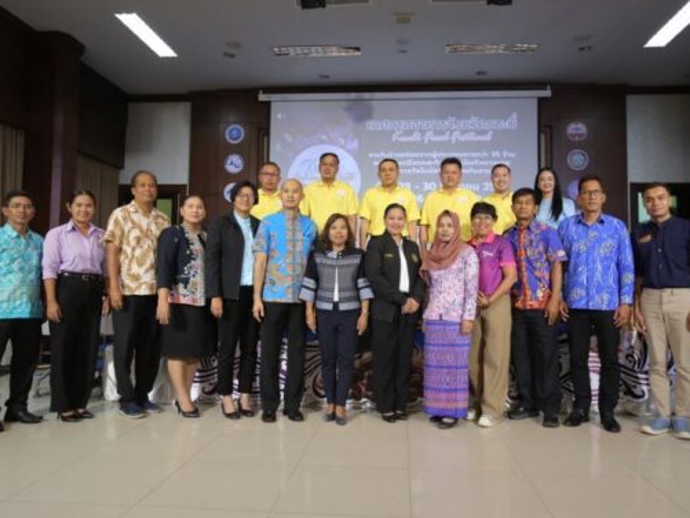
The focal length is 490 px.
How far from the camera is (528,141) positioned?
710 cm

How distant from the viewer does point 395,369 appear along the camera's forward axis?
3.23 meters

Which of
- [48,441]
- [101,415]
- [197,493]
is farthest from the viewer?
[101,415]

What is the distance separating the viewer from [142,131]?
826 cm

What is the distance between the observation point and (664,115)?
24.0ft

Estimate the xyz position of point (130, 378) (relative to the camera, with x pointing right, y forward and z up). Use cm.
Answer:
(-143, 336, -80)

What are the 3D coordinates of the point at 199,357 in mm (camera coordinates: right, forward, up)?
(-967, 3316, -655)

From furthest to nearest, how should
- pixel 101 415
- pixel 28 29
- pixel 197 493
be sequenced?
pixel 28 29
pixel 101 415
pixel 197 493

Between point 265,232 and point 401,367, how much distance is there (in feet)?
4.13

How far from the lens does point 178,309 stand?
10.8ft

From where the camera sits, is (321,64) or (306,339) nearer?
(306,339)

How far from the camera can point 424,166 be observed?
7300 millimetres

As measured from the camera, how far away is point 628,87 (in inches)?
286

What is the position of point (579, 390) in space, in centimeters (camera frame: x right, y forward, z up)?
(152, 310, -85)

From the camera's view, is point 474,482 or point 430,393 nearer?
point 474,482

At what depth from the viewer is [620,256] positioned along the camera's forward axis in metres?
3.04

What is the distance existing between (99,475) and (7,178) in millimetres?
5151

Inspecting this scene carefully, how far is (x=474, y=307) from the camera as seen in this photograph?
3.07m

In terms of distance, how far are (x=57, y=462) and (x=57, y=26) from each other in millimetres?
5655

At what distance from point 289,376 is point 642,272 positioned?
7.80 feet

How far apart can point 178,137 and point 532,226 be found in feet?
21.5

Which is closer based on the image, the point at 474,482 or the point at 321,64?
the point at 474,482

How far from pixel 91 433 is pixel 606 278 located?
10.7 feet
